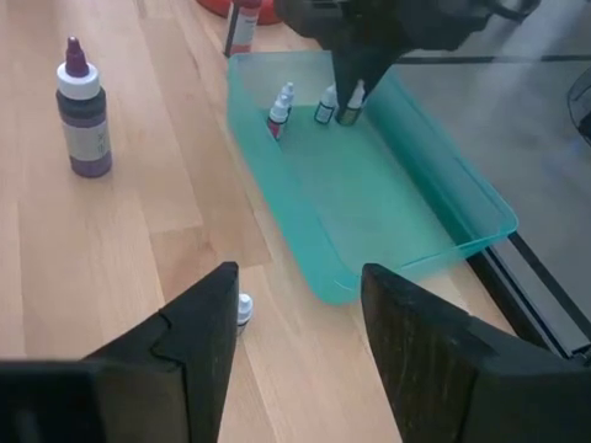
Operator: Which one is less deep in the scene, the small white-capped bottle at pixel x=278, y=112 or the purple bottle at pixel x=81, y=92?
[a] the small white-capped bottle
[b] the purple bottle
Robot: [b] the purple bottle
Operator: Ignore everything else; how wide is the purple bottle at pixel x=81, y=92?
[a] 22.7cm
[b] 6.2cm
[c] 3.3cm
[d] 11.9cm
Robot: [c] 3.3cm
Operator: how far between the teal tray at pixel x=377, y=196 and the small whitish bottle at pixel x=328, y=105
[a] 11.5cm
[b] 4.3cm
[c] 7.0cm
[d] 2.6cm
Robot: [a] 11.5cm
